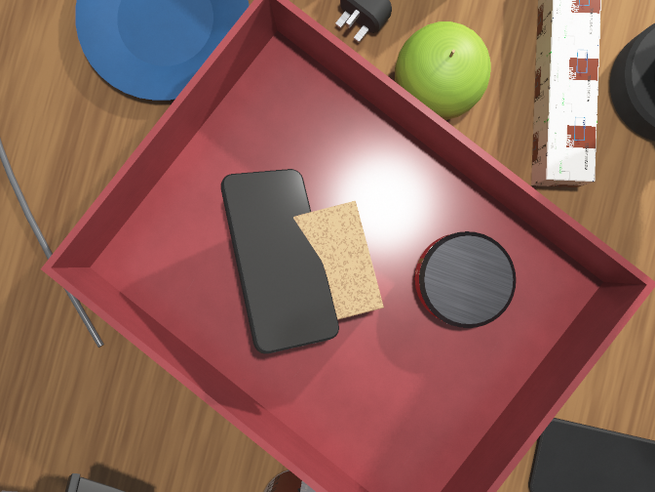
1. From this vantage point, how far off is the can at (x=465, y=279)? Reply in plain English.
The distance between the lens and the can at (x=465, y=279) is 0.481 m.
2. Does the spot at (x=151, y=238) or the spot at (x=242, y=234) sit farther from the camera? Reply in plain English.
Given the spot at (x=151, y=238) and the spot at (x=242, y=234), the farther one from the lens is the spot at (x=151, y=238).
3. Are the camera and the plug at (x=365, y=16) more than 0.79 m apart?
No
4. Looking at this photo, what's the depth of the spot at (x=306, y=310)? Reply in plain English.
Measured from the camera, the spot at (x=306, y=310) is 0.437 m away.
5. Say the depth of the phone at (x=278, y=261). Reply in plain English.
The phone at (x=278, y=261) appears at a camera distance of 0.440 m.
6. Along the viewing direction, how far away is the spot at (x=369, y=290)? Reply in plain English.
Measured from the camera, the spot at (x=369, y=290) is 0.453 m away.
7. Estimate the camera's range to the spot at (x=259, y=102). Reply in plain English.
The photo places the spot at (x=259, y=102) at a depth of 0.524 m.
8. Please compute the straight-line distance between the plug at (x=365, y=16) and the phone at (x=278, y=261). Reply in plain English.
A straight line from the plug at (x=365, y=16) to the phone at (x=278, y=261) would be 0.240 m long.
